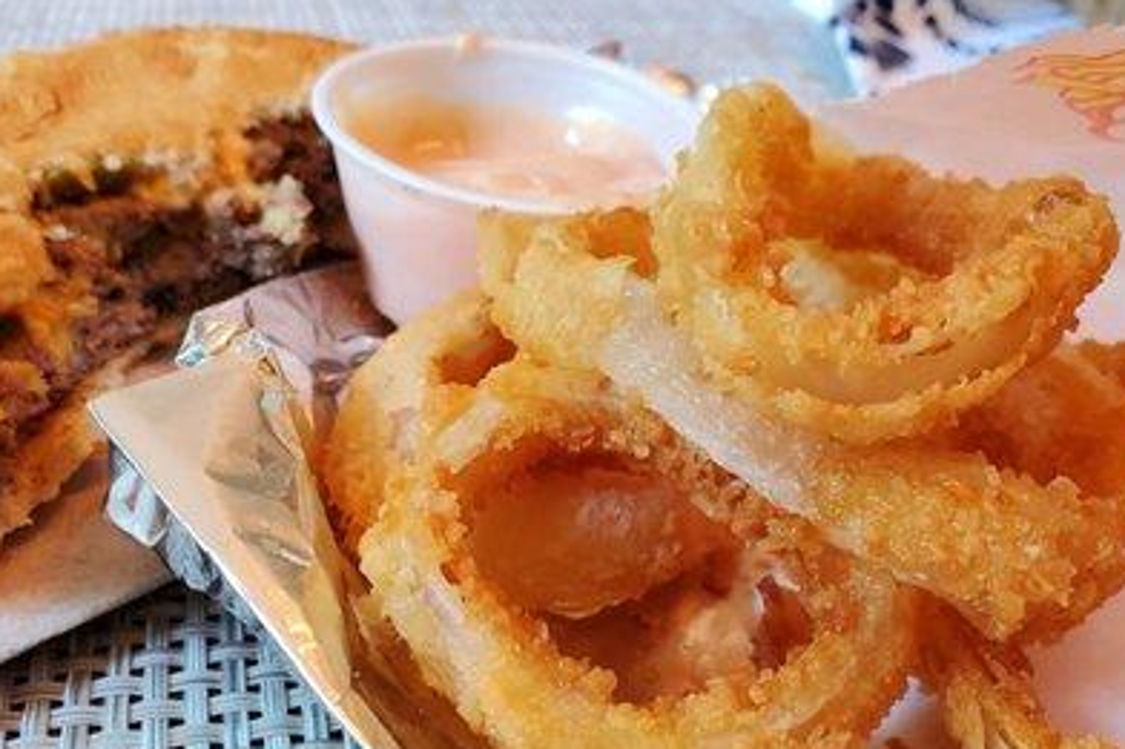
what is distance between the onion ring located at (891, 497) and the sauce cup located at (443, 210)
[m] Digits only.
0.111
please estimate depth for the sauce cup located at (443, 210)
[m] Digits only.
0.349
